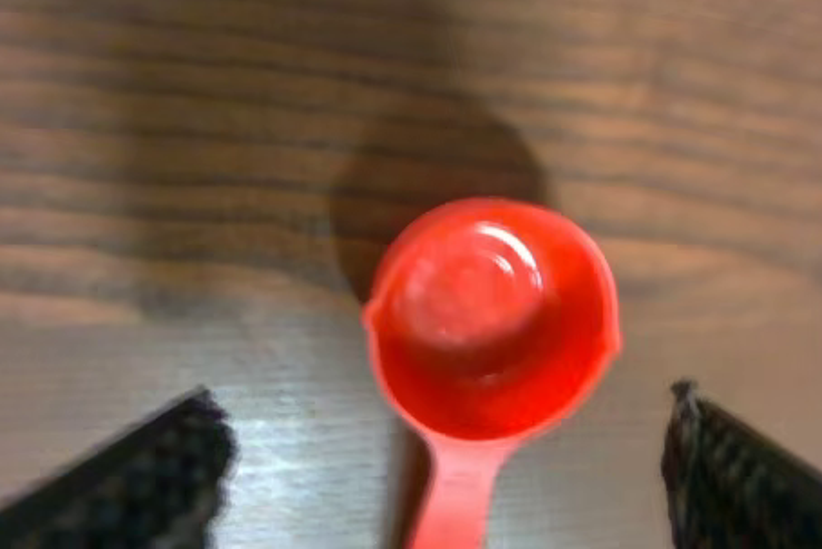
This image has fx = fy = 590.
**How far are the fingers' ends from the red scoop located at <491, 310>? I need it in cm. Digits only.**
8.5

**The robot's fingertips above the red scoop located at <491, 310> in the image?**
no

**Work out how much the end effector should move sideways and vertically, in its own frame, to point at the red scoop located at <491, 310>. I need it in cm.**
right 1.3 / down 3.0

